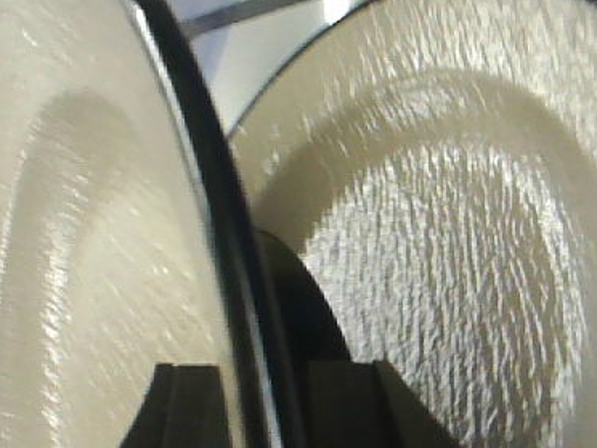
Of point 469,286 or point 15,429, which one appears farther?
point 15,429

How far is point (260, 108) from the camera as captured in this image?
289 mm

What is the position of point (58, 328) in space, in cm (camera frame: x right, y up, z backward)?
(-6.7, -2.9, -22.1)

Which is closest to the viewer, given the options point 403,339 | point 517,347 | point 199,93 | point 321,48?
point 199,93

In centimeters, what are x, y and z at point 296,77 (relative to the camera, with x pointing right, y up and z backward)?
(-0.1, 5.1, -27.8)

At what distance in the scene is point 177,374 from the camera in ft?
0.36

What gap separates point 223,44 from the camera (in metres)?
0.49

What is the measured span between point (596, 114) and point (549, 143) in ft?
0.05

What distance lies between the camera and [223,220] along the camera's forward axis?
0.298ft

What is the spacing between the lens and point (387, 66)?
0.25 meters

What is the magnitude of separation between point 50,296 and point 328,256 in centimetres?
8.5

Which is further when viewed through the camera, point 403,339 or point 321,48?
point 321,48

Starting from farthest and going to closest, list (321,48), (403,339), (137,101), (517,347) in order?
(321,48), (403,339), (517,347), (137,101)

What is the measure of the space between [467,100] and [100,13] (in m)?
0.11

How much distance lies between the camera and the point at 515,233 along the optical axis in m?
0.20

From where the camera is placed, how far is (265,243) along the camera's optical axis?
20.2 cm

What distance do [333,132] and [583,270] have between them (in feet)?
0.36

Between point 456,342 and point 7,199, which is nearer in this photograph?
point 456,342

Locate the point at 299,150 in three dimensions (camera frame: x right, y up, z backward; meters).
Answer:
(0.000, 0.025, -0.273)

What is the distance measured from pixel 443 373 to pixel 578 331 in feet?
0.14

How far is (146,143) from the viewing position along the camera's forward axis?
0.15 m

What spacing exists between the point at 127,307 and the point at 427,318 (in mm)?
78

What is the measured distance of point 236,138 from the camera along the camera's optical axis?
11.68 inches
